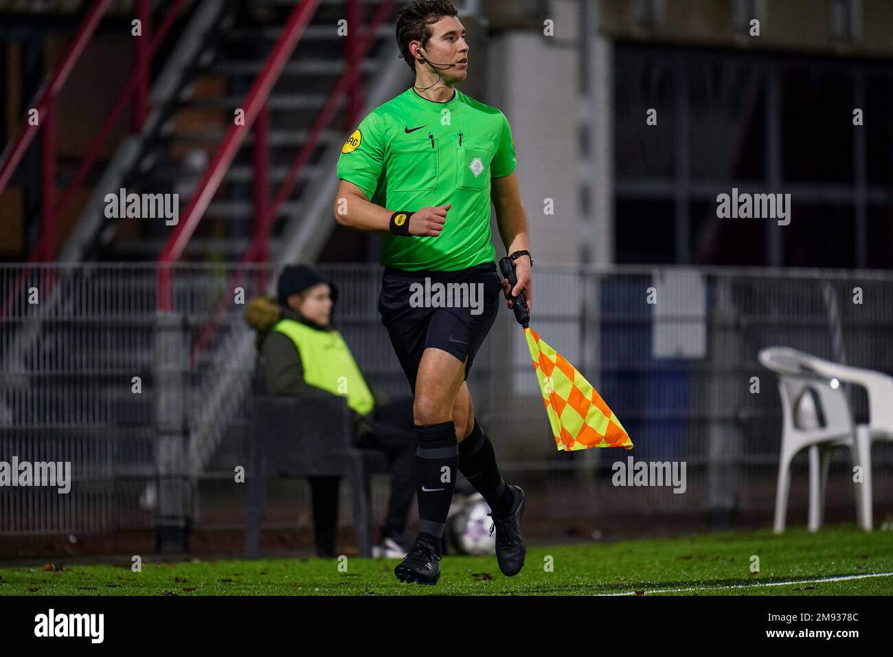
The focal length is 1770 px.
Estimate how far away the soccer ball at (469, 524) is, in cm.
1004.7
